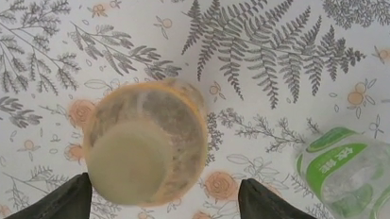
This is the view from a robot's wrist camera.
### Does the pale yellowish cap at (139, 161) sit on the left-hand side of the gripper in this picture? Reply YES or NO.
YES.

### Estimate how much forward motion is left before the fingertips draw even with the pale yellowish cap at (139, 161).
Around 0.6 centimetres forward.

